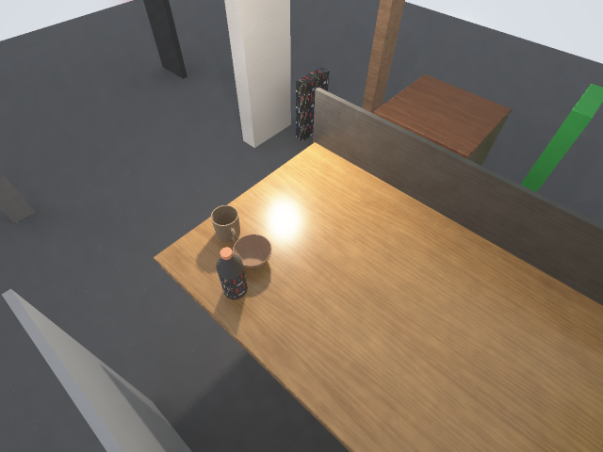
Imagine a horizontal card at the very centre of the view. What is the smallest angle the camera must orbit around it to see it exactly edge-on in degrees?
Approx. 51 deg.
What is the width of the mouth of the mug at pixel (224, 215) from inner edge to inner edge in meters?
Approx. 0.08 m.
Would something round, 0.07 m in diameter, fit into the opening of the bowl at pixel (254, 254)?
Yes.
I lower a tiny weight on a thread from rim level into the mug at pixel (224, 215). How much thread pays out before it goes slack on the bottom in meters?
Approx. 0.09 m.
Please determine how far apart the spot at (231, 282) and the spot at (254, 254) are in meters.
Approx. 0.19 m.
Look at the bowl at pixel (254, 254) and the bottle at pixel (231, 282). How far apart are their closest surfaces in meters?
Approx. 0.02 m.
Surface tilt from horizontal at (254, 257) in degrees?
Approx. 0 deg.
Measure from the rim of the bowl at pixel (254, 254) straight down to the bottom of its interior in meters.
Approx. 0.05 m.
